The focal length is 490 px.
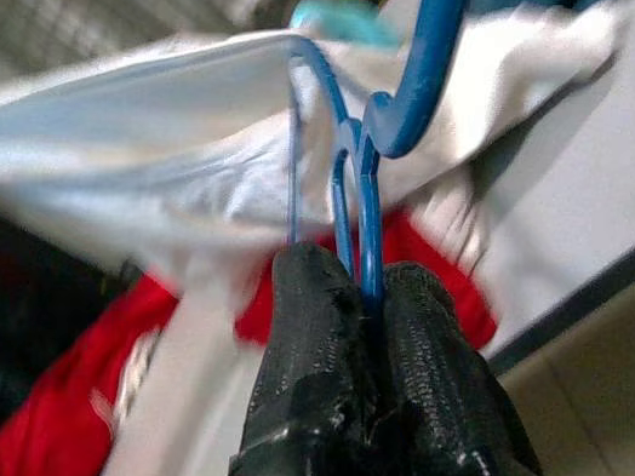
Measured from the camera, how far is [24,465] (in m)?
0.693

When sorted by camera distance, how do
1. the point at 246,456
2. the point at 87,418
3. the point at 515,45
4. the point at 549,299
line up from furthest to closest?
the point at 87,418 > the point at 515,45 > the point at 549,299 > the point at 246,456

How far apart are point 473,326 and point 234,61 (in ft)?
0.542

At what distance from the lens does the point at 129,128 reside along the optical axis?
23.8cm

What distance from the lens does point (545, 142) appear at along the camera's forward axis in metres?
0.254

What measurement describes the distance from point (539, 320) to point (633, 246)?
0.152 feet

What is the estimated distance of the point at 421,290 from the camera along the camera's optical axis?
0.259ft

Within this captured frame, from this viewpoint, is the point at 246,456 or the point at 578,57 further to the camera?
the point at 578,57

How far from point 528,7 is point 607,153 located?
126 mm

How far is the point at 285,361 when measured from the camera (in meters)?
0.063

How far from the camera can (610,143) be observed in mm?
220

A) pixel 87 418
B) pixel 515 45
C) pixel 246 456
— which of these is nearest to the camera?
pixel 246 456

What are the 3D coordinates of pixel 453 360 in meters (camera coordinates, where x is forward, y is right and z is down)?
(0.064, 0.018, 0.016)

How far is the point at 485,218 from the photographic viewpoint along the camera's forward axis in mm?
263

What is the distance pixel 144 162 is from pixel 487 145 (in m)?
0.196

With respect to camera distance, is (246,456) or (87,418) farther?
(87,418)

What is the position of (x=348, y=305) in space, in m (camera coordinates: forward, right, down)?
(0.071, 0.005, 0.010)

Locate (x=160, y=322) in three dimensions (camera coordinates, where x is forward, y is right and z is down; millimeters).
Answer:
(849, -271, 147)

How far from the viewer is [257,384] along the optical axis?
0.064 meters

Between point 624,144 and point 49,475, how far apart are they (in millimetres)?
772

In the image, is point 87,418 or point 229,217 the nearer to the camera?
point 229,217

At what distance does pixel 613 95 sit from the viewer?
232mm

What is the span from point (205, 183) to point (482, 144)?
0.156 m
